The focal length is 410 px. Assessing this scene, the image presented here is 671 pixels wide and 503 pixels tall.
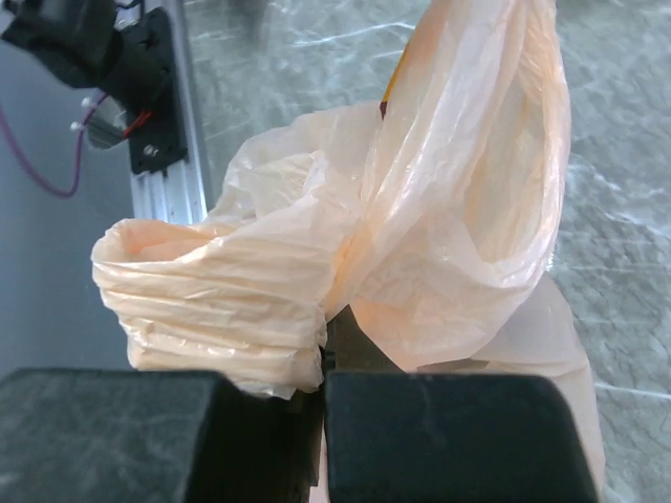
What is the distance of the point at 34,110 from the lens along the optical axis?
0.54 metres

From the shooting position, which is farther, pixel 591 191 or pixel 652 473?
pixel 591 191

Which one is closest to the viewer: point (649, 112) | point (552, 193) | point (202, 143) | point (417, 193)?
point (417, 193)

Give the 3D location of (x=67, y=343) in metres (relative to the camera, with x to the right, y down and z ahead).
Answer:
(-0.295, 0.100, 0.436)

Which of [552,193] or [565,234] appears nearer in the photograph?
[552,193]

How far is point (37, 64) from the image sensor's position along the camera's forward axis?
1.822ft

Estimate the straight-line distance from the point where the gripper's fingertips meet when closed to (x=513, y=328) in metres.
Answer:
0.14

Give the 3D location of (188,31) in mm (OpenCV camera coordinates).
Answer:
(-177, -247, 464)

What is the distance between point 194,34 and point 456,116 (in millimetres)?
448

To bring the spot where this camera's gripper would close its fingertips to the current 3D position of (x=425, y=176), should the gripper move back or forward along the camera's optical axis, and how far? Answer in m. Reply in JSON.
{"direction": "back", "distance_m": 0.037}

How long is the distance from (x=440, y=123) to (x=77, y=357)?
0.46 meters

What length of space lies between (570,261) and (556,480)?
0.935 feet

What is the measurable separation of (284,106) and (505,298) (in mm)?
315

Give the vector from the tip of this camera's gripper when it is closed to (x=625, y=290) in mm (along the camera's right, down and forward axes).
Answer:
(187, 8, 113)

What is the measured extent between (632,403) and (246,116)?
388 millimetres

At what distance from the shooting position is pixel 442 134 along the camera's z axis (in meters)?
0.12

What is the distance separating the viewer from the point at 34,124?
534 millimetres

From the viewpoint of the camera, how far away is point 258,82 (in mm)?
410

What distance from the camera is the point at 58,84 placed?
529mm

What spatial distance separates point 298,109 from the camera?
0.39 meters

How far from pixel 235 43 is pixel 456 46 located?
1.246 feet

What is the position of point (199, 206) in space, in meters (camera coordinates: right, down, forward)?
(-0.142, -0.042, 0.406)

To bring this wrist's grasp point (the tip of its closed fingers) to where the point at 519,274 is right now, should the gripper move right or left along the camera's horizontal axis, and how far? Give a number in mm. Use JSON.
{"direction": "right", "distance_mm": 64}

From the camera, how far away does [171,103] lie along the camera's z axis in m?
0.44

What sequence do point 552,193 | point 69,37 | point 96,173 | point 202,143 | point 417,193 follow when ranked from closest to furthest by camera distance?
point 417,193 → point 552,193 → point 69,37 → point 202,143 → point 96,173

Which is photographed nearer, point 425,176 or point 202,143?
point 425,176

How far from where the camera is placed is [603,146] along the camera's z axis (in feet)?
0.93
